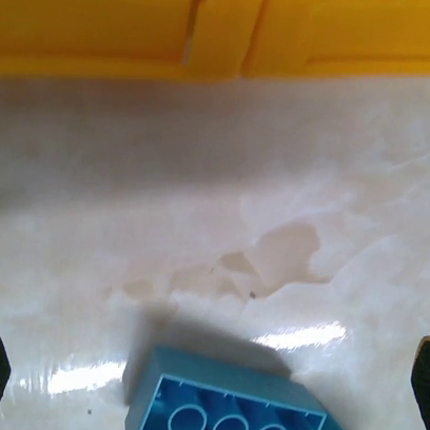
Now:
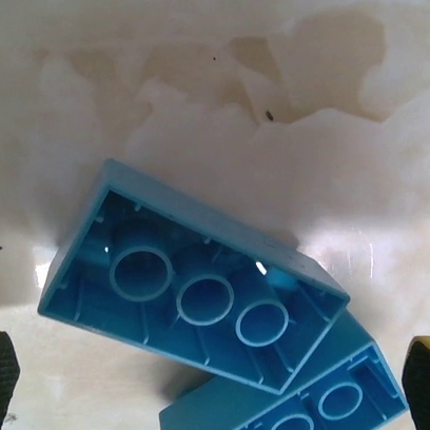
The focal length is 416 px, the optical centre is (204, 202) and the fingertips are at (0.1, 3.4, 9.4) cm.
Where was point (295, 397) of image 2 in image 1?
out of view
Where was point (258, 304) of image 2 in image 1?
[266, 428]
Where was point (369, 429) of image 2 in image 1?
out of view
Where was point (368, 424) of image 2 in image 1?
out of view
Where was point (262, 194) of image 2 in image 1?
[258, 345]
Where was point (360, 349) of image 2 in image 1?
out of view
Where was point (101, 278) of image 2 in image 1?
[160, 426]
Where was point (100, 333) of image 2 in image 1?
out of view
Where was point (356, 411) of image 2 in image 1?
out of view
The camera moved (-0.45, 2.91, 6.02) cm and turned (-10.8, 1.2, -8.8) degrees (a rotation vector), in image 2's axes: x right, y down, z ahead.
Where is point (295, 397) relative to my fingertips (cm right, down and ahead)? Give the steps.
In image 1: out of view, so can't triangulate
Depth by eye: about 11.3 cm
Right of the camera = (x - centre x) * depth / focal length = (295 - 204) * 11.3 / 416 = 2.5 cm
Down from the camera = (y - centre y) * depth / focal length = (397 - 202) * 11.3 / 416 = 5.3 cm
Offset = (right, down, depth) - fingertips = (2.5, 5.3, 11.3) - (0.1, 3.4, 9.4) = (2.4, 1.9, 1.9) cm
Between the fingers? no
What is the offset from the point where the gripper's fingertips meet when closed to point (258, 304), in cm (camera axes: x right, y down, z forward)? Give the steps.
In image 1: (266, 428)
Lens distortion: small, but the parallax is too slight for a reliable depth
Depth by eye: about 9.5 cm
Right of the camera = (x - centre x) * depth / focal length = (258 - 204) * 9.5 / 416 = 1.2 cm
Down from the camera = (y - centre y) * depth / focal length = (304 - 202) * 9.5 / 416 = 2.3 cm
Offset = (right, down, depth) - fingertips = (1.2, 2.3, 9.5) - (0.1, 3.4, 9.4) = (1.1, -1.1, 0.1) cm
Between the fingers? maybe
